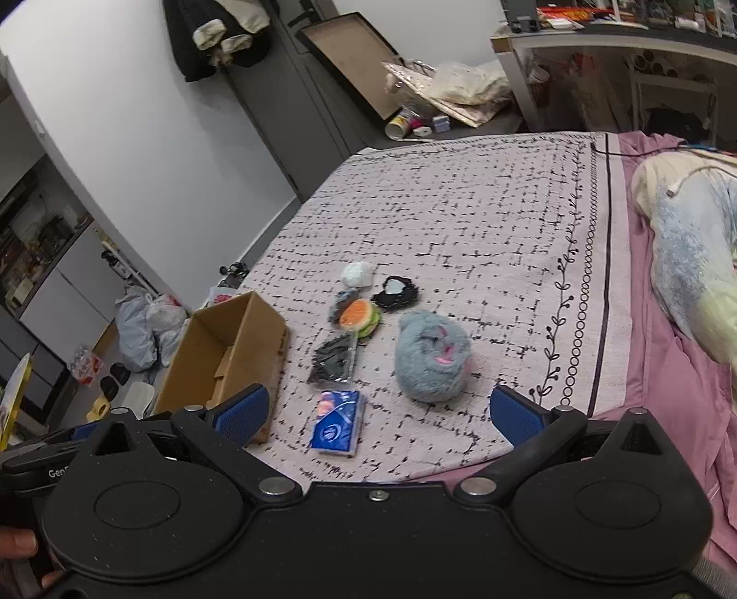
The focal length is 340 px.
1. does point [300, 433] sit further than 79 centimeters away from the lens
No.
2. What's the camera's distance to point [282, 206] in centimeters?
183.0 centimeters.
3. Depth comparison between point [584, 372] and point [107, 407]: which is farther?
Point [107, 407].
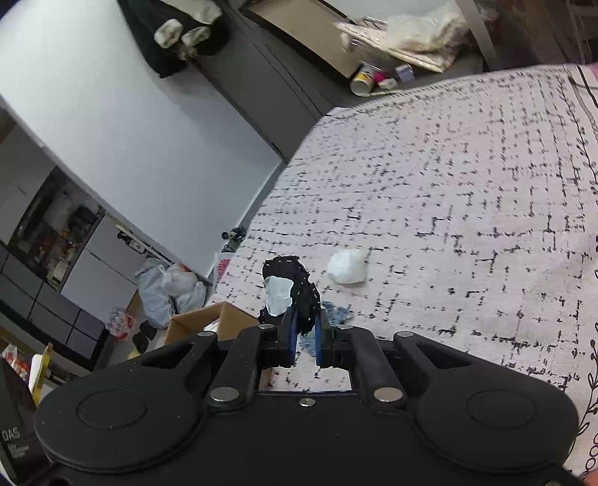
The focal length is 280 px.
4. does point [101, 142] sit further than 190 centimeters away from the lens
No.
5. What's the camera's distance to point [77, 291] in centimeters?
177.8 centimeters.
6. Depth comparison between point [92, 337] and point [365, 139]: which is farther?
Point [92, 337].
